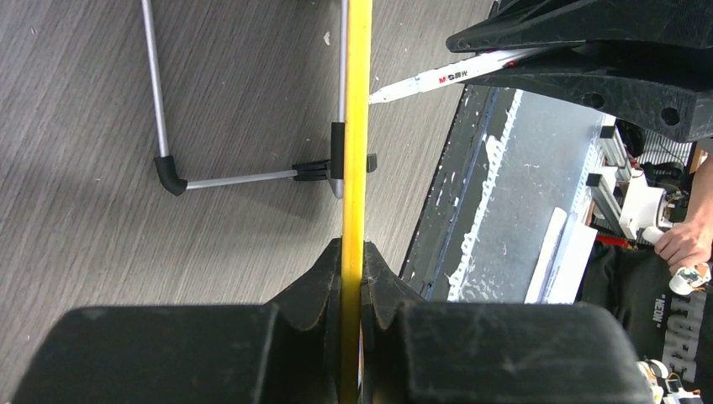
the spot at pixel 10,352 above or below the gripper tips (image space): below
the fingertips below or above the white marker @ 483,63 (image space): below
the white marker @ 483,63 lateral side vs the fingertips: right
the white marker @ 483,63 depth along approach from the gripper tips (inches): 4
